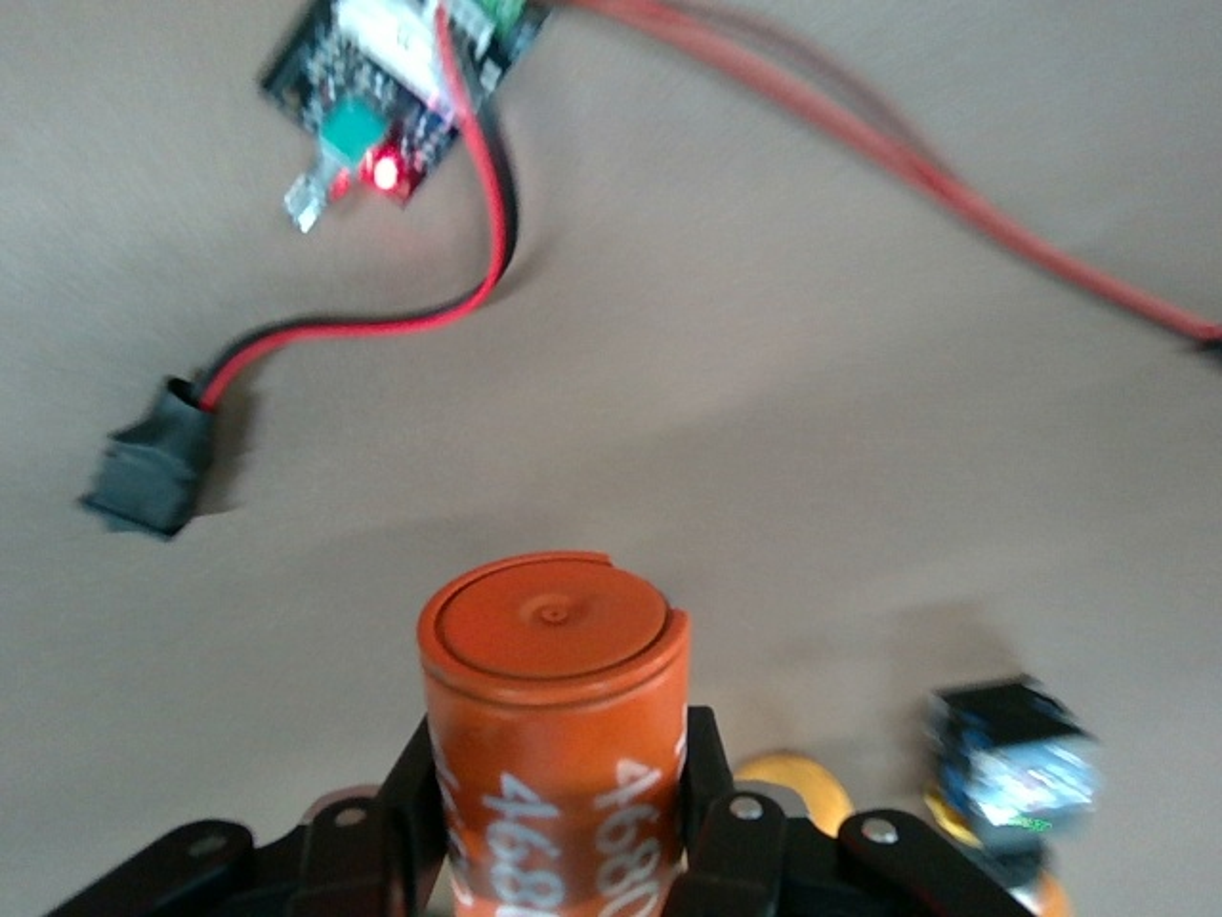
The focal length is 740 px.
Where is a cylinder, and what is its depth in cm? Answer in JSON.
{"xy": [554, 738], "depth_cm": 10.3}
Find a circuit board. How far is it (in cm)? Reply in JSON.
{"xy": [394, 79], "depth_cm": 14.5}
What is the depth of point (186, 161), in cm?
15.4
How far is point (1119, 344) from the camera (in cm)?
19.2
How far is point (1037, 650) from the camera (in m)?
0.233
